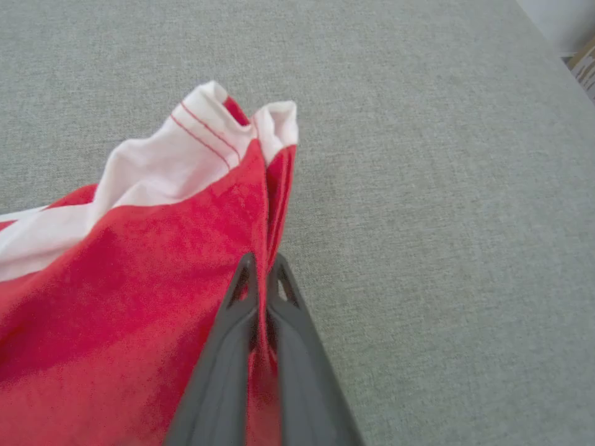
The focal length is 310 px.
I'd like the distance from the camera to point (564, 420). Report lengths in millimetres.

155 millimetres

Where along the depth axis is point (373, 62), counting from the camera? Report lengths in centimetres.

20.9 centimetres

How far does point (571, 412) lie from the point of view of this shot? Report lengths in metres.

0.156 metres

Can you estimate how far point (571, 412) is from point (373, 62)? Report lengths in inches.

8.7 inches

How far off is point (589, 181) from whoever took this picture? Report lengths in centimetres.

20.4 centimetres

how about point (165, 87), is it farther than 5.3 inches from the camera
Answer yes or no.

yes

